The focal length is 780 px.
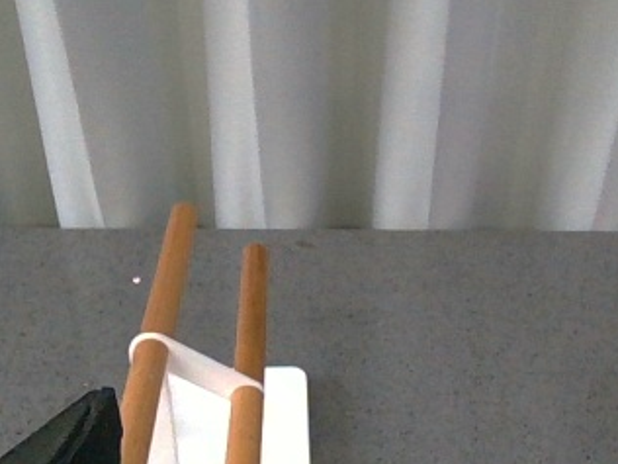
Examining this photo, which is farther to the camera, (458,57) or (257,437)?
(458,57)

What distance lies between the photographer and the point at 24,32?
0.605 meters

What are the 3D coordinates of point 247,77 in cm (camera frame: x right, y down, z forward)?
(-4.6, -11.7, 60.1)

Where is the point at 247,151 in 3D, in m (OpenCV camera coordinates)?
(-0.049, -0.065, 0.645)

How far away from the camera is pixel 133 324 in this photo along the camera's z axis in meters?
0.580

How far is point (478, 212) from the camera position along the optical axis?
0.710 m

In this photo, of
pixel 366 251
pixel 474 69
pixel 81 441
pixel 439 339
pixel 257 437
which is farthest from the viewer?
pixel 366 251

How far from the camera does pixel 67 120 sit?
0.632 metres

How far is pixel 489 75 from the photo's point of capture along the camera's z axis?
2.080 feet

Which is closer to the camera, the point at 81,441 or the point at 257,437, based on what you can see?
the point at 81,441

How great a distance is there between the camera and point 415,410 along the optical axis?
19.60 inches

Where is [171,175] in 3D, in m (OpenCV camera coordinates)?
(-0.121, -0.050, 0.705)

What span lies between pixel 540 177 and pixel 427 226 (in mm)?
113

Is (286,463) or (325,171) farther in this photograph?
(325,171)

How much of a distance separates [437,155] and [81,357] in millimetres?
321

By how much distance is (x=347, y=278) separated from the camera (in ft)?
2.084

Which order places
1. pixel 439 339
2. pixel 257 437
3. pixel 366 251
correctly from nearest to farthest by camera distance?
1. pixel 257 437
2. pixel 439 339
3. pixel 366 251

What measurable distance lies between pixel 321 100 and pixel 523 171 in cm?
19.9

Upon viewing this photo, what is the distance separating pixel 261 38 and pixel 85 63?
139mm

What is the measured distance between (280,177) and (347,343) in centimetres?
17.1

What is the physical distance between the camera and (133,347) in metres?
0.331

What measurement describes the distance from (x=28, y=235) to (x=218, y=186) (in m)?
0.171

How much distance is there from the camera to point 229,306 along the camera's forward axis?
60.1 centimetres
